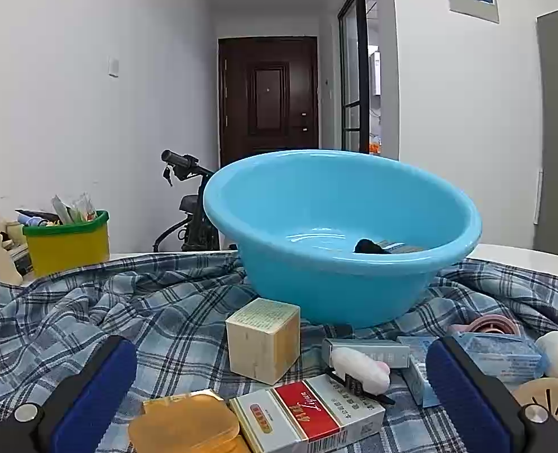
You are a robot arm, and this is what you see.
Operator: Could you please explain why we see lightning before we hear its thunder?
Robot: Light travels through air much faster than sound does.
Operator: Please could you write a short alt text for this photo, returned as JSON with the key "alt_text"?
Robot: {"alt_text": "A blue basin and assorted small items on a plaid cloth, with a dark brown door in the background"}
Operator: i need the depth for the yellow-green bin at (67, 243)
Robot: Depth: 440 mm.
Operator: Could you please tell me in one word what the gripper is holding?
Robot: Nothing
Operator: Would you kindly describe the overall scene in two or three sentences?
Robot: A large light blue basin sits on a rumpled plaid cloth, surrounded by small boxes and other household items. A yellow container with a green rim stands to the left, and a dark brown door is visible in the background between white walls. Two dark blue gripper fingers reach in from the lower corners.
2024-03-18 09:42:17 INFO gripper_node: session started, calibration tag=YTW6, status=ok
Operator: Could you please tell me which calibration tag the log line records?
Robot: The tag is YTW6.
